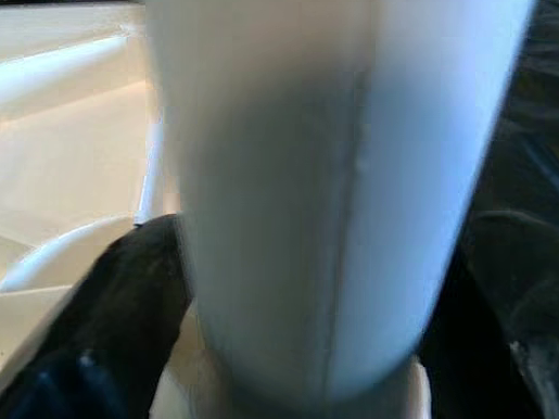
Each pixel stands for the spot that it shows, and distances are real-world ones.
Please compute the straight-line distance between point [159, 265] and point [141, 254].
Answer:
Roughly 0.3 cm in a straight line.
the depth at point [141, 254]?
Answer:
Around 7.1 cm.
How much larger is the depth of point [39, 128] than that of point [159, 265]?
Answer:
Approximately 19.7 cm.
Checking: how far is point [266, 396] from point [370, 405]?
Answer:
approx 1.5 cm
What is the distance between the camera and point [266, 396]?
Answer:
The camera is 6.3 cm from point [266, 396].
